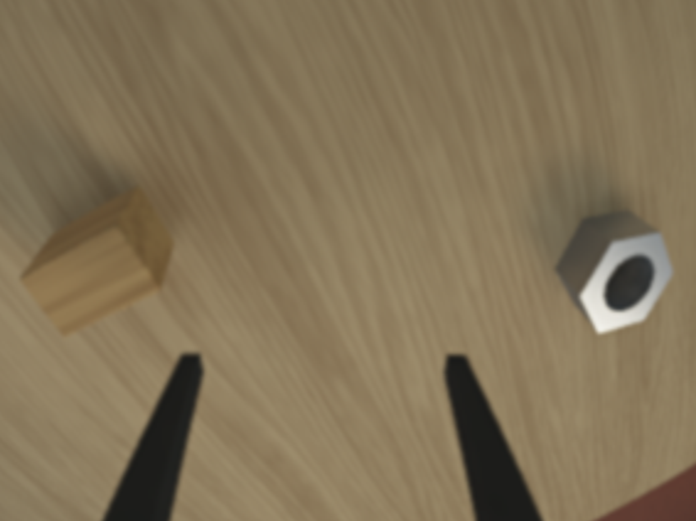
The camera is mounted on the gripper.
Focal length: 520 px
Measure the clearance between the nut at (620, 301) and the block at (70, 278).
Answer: 11 centimetres
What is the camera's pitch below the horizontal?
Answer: 61°
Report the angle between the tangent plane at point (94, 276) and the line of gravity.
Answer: 90°
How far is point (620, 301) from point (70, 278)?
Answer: 16 centimetres
